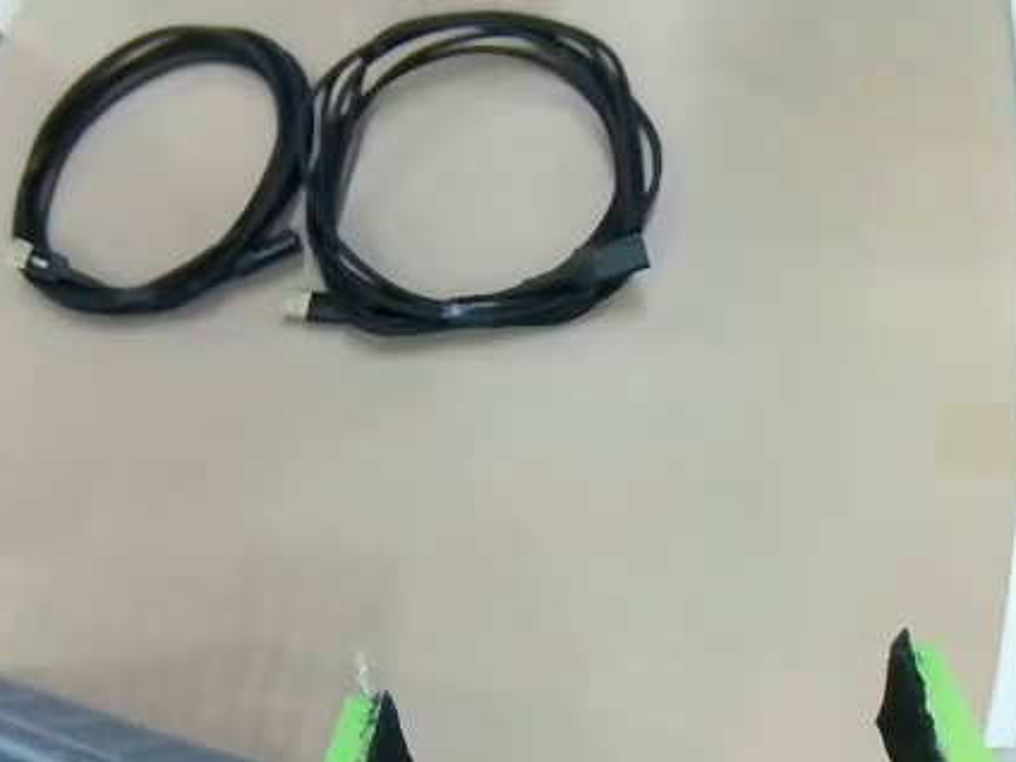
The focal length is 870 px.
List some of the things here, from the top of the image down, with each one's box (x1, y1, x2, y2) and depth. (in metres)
coiled black cable: [292, 12, 661, 335], 0.372 m
coiled black cable: [12, 26, 312, 316], 0.384 m

